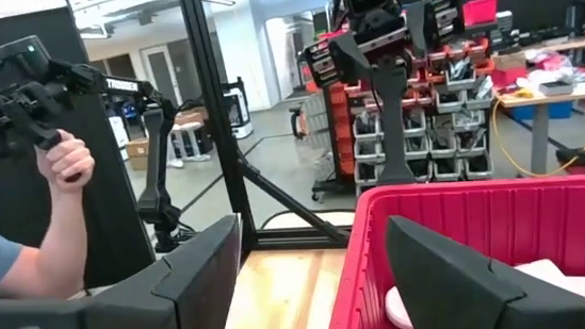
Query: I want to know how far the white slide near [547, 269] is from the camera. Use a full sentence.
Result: The white slide near [547, 269] appears at a camera distance of 0.49 metres.
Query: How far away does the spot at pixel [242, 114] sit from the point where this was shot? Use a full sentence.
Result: The depth at the spot at pixel [242, 114] is 5.62 metres.
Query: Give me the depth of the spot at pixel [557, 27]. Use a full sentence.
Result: The z-distance from the camera to the spot at pixel [557, 27] is 3.94 metres.
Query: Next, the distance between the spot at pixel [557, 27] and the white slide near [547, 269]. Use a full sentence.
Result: The segment joining the spot at pixel [557, 27] and the white slide near [547, 269] has a length of 4.61 metres.
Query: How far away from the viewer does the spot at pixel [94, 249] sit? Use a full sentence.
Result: Measured from the camera, the spot at pixel [94, 249] is 2.12 metres away.
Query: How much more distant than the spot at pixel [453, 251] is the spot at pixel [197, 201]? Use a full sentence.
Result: Behind the spot at pixel [453, 251], at a greater camera distance, sits the spot at pixel [197, 201], by 3.44 metres.
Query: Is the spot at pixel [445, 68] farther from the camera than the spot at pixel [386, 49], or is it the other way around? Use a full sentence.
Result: Given the spot at pixel [445, 68] and the spot at pixel [386, 49], the farther one from the lens is the spot at pixel [445, 68].
